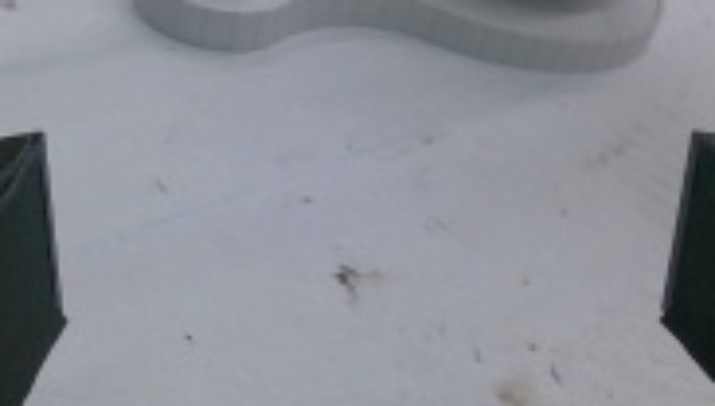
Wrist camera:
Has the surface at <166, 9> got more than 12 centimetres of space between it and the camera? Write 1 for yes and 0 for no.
1

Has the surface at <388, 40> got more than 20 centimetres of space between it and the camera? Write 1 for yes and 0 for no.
1

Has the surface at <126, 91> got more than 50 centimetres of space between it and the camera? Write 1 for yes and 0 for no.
0

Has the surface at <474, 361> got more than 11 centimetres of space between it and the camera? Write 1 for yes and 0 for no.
1

